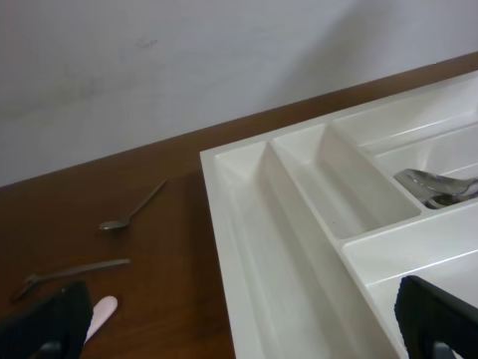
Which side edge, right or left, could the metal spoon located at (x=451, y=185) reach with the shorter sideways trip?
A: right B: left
A
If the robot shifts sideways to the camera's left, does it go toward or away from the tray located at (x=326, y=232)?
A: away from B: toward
A
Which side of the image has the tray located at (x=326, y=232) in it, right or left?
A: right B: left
A
